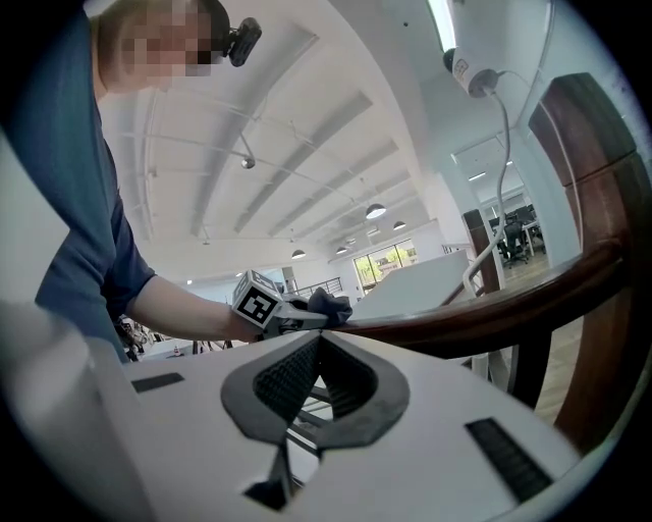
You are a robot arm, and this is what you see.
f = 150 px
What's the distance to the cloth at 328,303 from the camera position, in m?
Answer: 0.31
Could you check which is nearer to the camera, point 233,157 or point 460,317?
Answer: point 460,317
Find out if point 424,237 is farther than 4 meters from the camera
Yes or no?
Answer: Yes
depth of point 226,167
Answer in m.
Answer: 2.28
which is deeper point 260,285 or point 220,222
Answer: point 220,222
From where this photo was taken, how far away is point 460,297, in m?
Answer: 1.16
